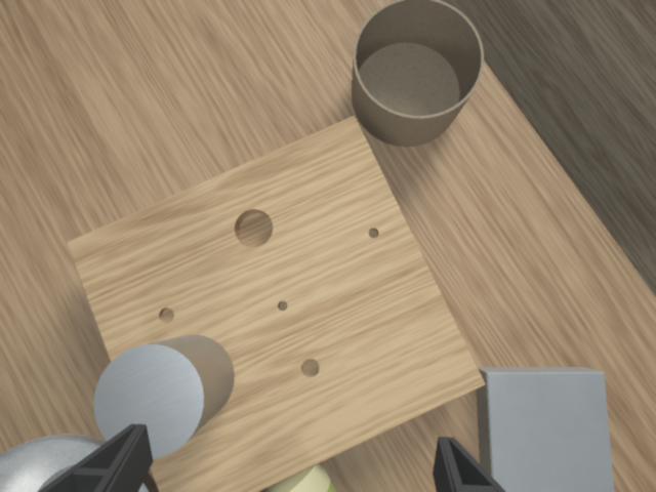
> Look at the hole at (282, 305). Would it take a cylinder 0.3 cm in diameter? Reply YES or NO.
YES
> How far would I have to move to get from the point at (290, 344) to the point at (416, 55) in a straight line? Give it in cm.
22.4 cm
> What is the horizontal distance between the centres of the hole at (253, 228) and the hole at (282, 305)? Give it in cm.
5.1 cm
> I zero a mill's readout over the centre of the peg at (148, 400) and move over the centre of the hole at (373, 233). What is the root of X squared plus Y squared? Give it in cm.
13.7 cm
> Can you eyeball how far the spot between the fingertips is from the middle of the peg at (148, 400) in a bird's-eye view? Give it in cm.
7.4 cm
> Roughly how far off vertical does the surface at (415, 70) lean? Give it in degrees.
90 degrees
